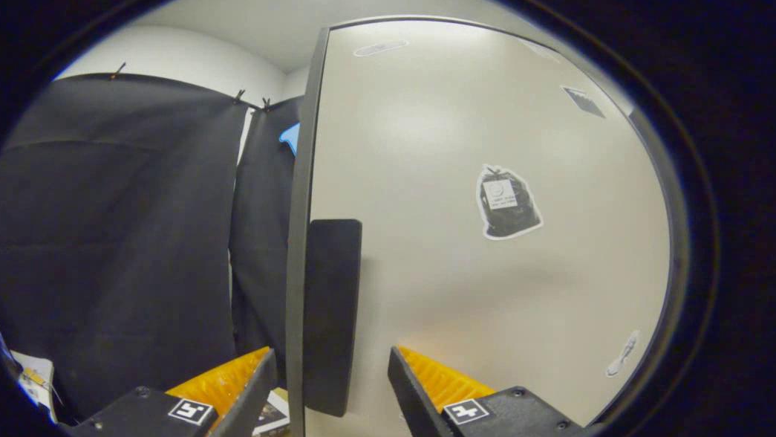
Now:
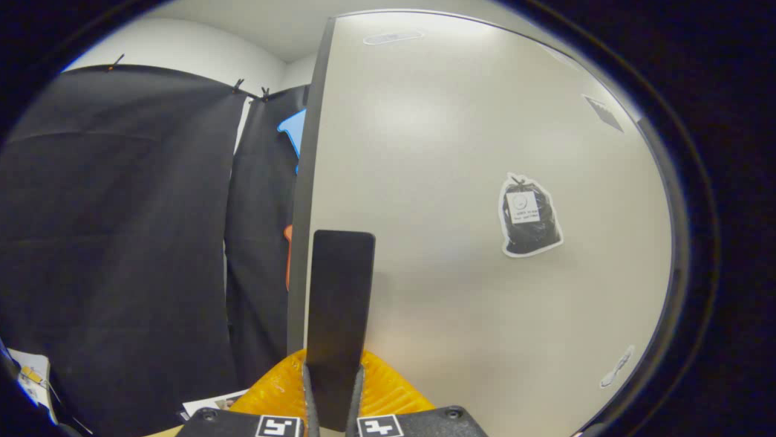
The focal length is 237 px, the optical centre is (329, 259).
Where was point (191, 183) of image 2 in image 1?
[196, 192]
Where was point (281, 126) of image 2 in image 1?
[283, 137]
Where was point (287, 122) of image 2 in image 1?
[288, 132]
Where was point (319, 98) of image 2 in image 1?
[315, 104]
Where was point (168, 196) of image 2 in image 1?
[174, 205]
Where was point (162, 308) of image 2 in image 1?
[168, 314]
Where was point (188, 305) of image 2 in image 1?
[193, 312]
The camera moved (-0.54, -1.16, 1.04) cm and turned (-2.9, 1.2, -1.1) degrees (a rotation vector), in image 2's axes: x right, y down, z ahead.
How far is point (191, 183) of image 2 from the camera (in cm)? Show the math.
Same point in image 1: (196, 192)
Lens distortion: too large to triangulate
Depth by eye ≈ 48.7 cm
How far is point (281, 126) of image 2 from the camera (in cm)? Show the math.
Same point in image 1: (283, 137)
Lens distortion: too large to triangulate
Depth by eye ≈ 68.9 cm
